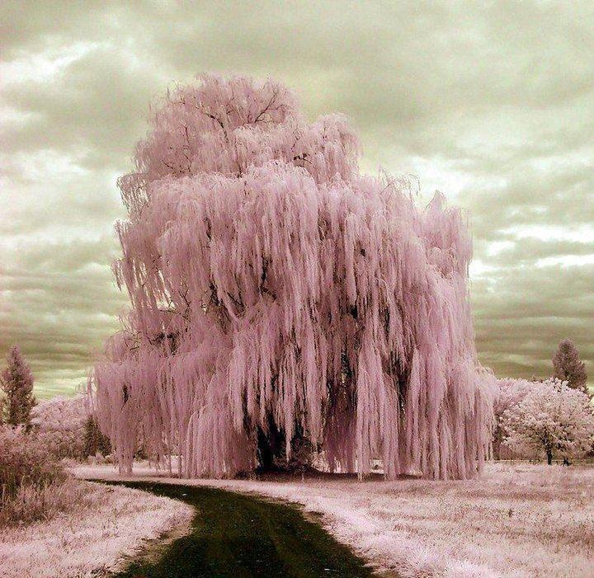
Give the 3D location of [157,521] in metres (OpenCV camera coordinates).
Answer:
(-1.97, 3.28, 9.34)

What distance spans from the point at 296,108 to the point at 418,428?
452 inches

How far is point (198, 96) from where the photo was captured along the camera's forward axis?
22406 millimetres

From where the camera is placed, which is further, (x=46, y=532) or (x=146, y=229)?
(x=146, y=229)

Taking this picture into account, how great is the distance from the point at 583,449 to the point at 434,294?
78.2 feet

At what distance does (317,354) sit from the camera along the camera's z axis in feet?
57.5

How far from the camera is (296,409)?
57.9 feet

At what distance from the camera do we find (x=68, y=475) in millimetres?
14164

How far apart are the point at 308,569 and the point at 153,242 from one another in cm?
1524

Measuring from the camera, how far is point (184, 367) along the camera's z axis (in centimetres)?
1814

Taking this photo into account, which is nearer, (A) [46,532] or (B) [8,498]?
(A) [46,532]

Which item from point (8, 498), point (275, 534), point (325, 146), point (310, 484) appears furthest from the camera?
point (325, 146)

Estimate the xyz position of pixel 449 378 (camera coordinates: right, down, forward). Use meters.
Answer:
(4.08, 2.41, 17.77)

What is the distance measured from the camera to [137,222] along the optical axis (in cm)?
2122

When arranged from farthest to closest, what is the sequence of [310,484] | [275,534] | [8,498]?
[310,484], [8,498], [275,534]

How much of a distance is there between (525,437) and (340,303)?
71.5 ft

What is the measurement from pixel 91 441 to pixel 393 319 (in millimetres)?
21123

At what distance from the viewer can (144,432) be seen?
1941cm

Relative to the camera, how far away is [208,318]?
1898 centimetres

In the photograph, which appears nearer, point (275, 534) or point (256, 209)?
point (275, 534)

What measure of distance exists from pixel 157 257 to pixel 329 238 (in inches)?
229

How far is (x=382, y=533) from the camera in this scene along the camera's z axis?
8141 mm

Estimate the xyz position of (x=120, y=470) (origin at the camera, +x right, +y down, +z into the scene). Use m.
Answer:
(-5.38, 5.52, 20.16)
